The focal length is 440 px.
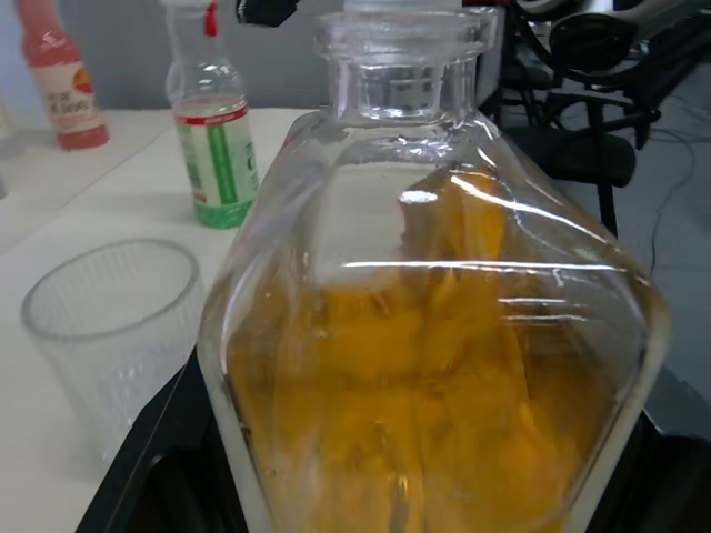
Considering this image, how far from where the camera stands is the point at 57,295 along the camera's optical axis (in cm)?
18.5

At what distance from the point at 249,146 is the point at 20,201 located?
27.1cm

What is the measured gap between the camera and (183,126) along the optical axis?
359 mm

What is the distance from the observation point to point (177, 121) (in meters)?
0.362

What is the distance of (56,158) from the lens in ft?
1.823

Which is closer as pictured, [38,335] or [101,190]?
[38,335]

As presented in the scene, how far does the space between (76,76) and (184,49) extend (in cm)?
31.6

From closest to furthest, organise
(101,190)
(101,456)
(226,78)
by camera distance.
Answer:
(101,456), (226,78), (101,190)

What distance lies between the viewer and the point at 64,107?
1.810 feet

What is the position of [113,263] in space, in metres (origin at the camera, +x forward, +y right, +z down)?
(0.206, -0.113, -0.001)

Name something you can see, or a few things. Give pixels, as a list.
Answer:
- square bottle (444, 334)

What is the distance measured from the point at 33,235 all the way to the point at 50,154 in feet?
0.758

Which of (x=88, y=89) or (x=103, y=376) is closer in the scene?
(x=103, y=376)

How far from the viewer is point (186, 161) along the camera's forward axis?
0.382 metres

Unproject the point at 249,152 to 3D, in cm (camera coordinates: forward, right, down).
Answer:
(38.8, -9.2, -10.0)

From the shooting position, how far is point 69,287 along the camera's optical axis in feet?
0.628

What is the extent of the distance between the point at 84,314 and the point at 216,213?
0.211 metres

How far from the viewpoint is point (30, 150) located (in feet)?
1.905
